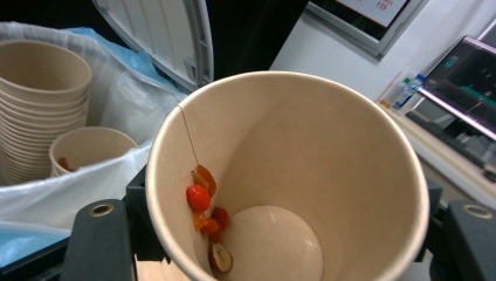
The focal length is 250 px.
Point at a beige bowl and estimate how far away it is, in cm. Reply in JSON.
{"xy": [305, 153], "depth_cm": 12.6}
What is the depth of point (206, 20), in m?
0.151
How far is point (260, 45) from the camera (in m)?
1.347
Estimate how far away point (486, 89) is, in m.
1.327
